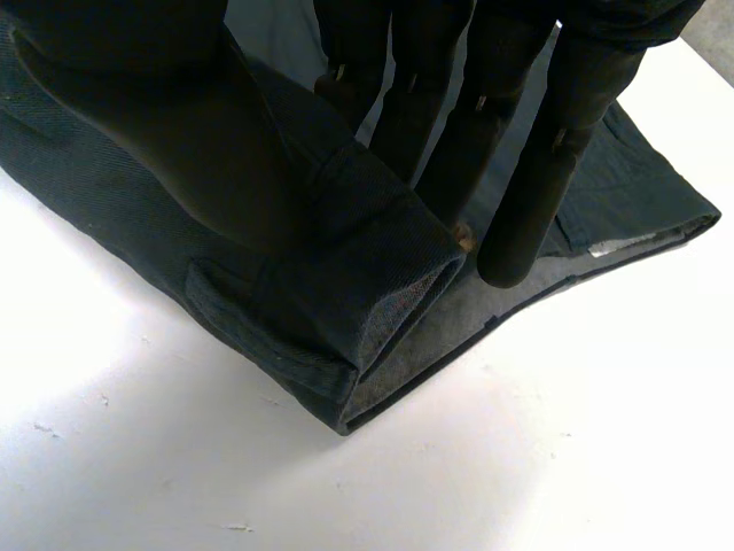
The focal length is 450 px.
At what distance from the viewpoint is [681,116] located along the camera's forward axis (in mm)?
490

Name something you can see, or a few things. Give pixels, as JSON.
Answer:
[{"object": "shorts", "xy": [311, 299]}]

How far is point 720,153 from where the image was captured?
1.583 feet

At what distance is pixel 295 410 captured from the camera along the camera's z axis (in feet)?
0.569

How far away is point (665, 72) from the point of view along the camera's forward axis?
51.6cm

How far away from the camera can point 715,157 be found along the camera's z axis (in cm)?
47.7

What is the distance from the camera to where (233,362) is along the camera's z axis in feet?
0.564

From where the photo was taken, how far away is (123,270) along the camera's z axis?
0.567 feet

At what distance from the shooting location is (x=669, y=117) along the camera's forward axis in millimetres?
482
